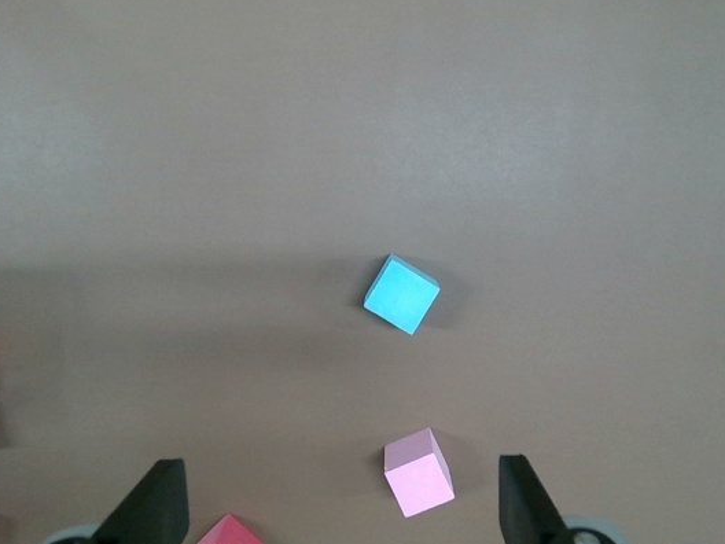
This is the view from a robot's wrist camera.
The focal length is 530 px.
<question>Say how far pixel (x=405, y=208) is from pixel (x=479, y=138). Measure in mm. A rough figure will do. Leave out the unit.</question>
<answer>113</answer>
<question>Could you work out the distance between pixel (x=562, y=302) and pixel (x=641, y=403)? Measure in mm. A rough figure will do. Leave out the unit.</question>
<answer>159</answer>
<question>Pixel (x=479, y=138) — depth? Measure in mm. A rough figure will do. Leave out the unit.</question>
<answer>586</answer>
